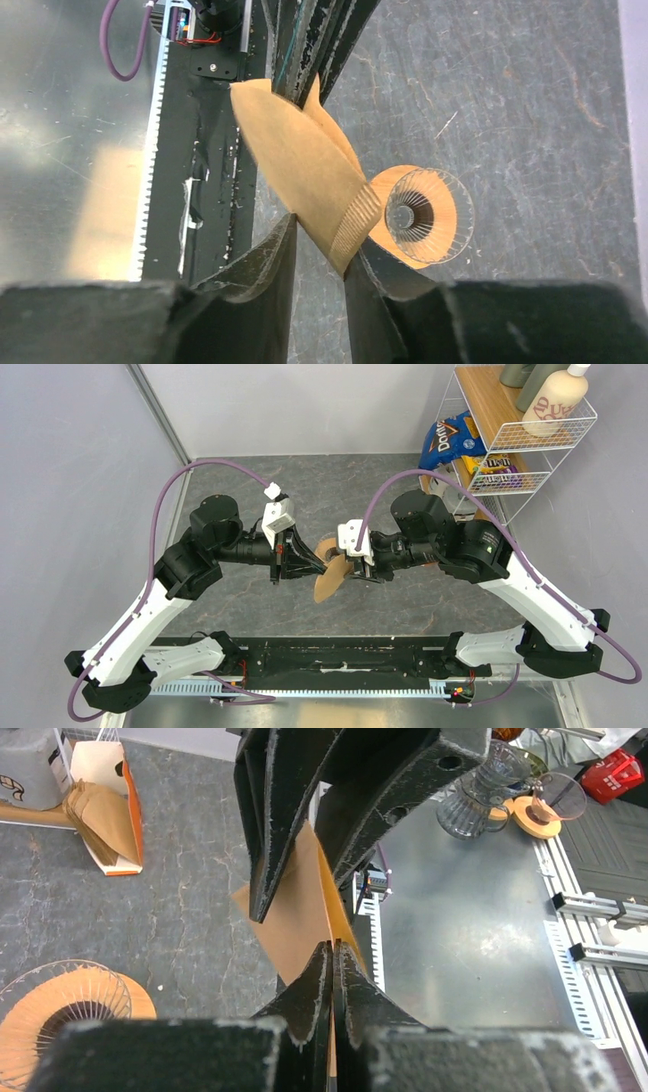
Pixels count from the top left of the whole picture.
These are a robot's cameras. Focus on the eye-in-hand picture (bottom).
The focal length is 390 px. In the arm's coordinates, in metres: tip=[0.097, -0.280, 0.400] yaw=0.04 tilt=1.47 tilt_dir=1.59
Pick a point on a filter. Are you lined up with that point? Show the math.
Filter: pixel (297, 908)
Spot straight below the gripper: (264, 1091)
Gap right in the image ≈ -0.014 m (measured in the arm's xy plane; from this camera angle, the point appears right of the landing spot)
Gap up in the image ≈ 0.024 m
Image right, in the arm's axes = (cos(yaw), sin(yaw)) = (cos(0.04), sin(0.04)) = (0.999, 0.040)
Image up, in the arm's axes = (-sin(yaw), cos(yaw)) = (-0.040, 0.999)
Move = gap right × image right + gap up × image up = -0.014 × (0.999, 0.040) + 0.024 × (-0.040, 0.999) = (-0.015, 0.023) m
Target = tip + move = (0.097, -0.280) + (-0.015, 0.023) = (0.082, -0.257) m
Length of the move = √((-0.015)² + 0.023²) = 0.027 m
Lined up (within 0.02 m)? 0.027 ≥ 0.02, so no
